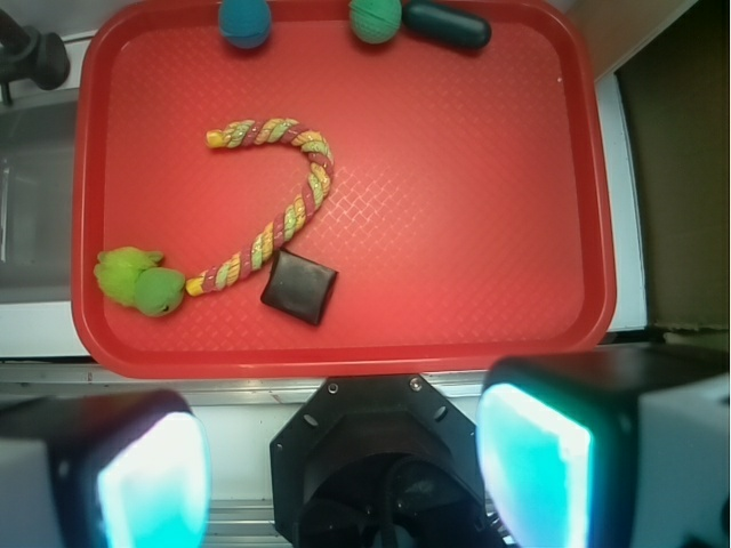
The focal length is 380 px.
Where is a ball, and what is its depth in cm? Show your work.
Position in the image: (376, 18)
Endpoints: (350, 22), (401, 22)
Size in the image = 401 − 350 = 51 px
Actual size ≈ 3.8 cm
Depth = focal length × actual size / size in the image = 380 × 3.8 / 51 = 28.3 cm
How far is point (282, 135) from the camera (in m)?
0.279
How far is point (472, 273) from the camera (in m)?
0.290
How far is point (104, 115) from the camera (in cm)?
28.8
